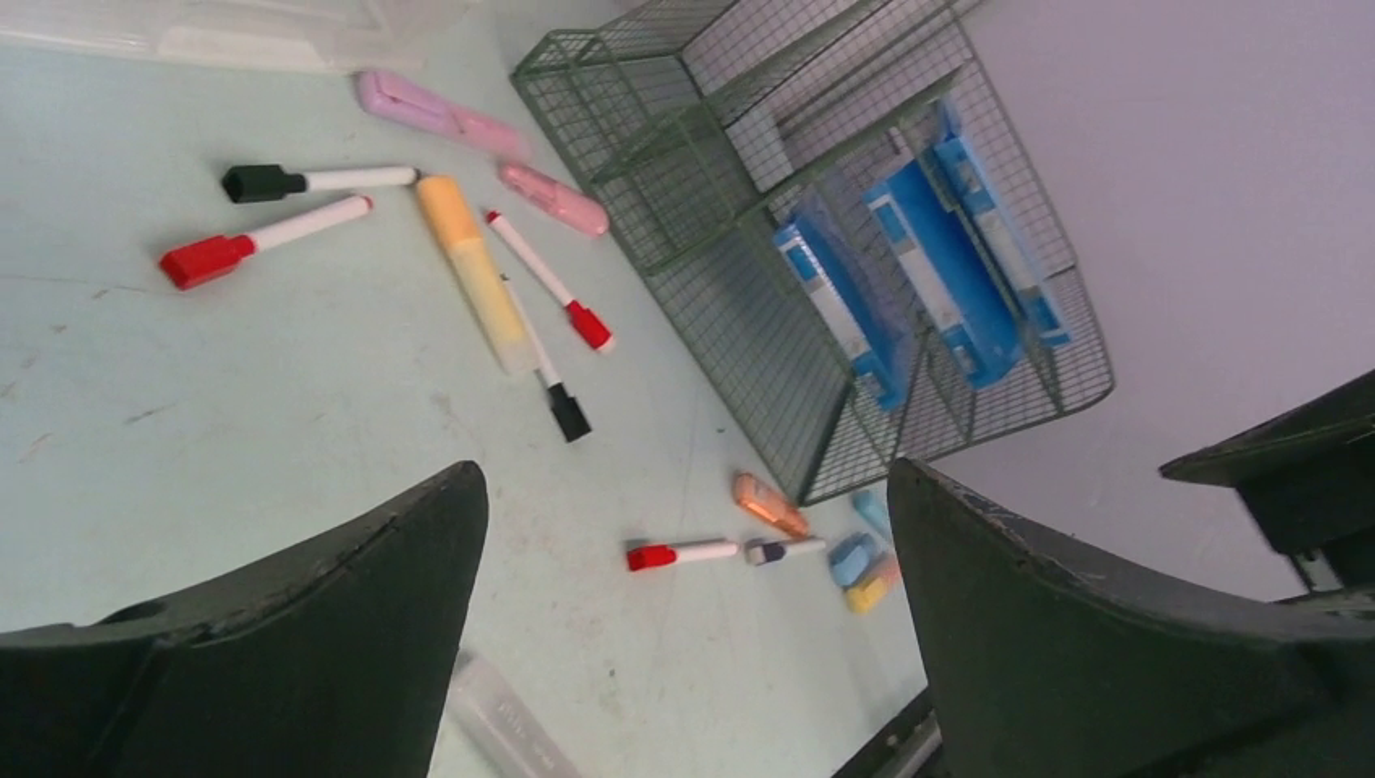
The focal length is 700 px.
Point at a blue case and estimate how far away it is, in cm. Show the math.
Position in the image: (923, 230)
Edges: (893, 174), (1004, 375)
Apparent span = √((1004 − 893)² + (375 − 174)²) = 230 px
Real span ≈ 15.7 cm
Distance from the camera = focal length × real span / apparent span = 700 × 15.7 / 230 = 47.8 cm
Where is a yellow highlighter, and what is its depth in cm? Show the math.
Position in the image: (451, 219)
Edges: (429, 177), (527, 370)
Apparent span = √((527 − 429)² + (370 − 177)²) = 216 px
Real span ≈ 11.6 cm
Distance from the camera = focal length × real span / apparent span = 700 × 11.6 / 216 = 37.6 cm
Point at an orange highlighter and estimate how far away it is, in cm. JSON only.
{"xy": [761, 501], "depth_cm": 51.2}
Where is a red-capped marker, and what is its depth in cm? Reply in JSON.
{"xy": [203, 260], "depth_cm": 26.8}
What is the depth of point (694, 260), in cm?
60.1
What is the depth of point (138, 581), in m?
0.224
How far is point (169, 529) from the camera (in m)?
0.235
